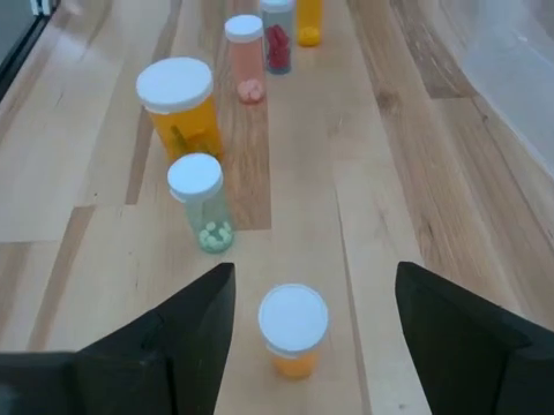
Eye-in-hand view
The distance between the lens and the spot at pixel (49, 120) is 30.2 centimeters.
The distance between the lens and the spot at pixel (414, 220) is 23.4 centimeters.
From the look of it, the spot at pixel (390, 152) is 26.8 centimeters from the camera.
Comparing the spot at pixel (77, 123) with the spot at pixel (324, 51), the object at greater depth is the spot at pixel (324, 51).
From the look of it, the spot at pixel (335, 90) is 31.1 centimeters from the camera.
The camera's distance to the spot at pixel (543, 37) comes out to 34.6 centimeters.
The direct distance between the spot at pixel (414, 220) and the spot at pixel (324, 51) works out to 19.3 centimeters.
